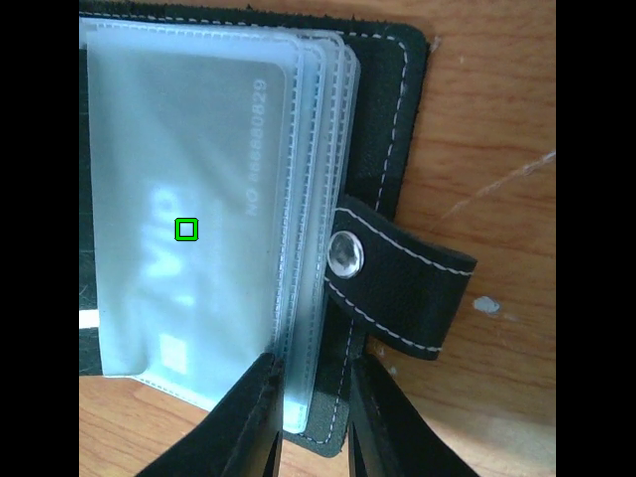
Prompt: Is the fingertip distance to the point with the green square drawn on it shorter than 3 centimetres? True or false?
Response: False.

